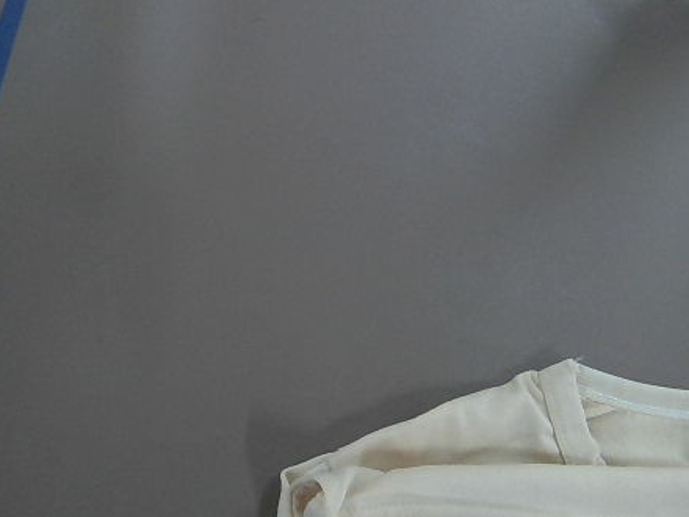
In the comparison between point (63, 85) and point (508, 96), the closer to the camera is point (63, 85).
The distance from the camera to point (57, 143) is 344 millimetres.
Seen from the camera, point (511, 414) lies at a depth of 353 millimetres.
